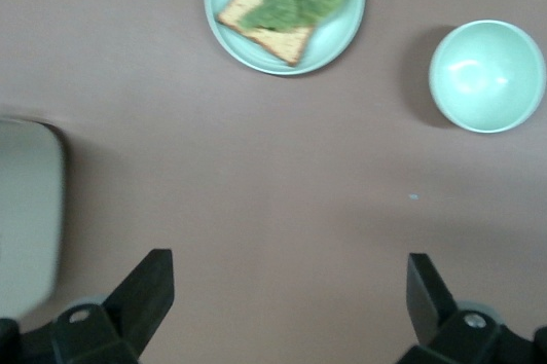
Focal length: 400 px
the pale green bowl @ x=487, y=70 forward separation from the gripper tips along the gripper's axis: 14.3 inches
the pale green bowl @ x=487, y=70 horizontal side vs hand: Right
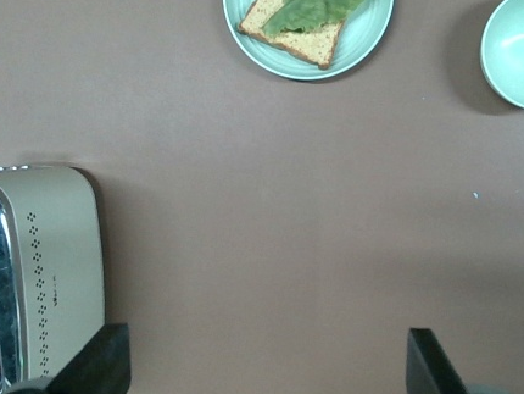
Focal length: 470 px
the toaster @ x=4, y=237 forward separation from the gripper tips along the gripper's axis: 10.5 inches
the toaster @ x=4, y=237 horizontal side vs hand: Left
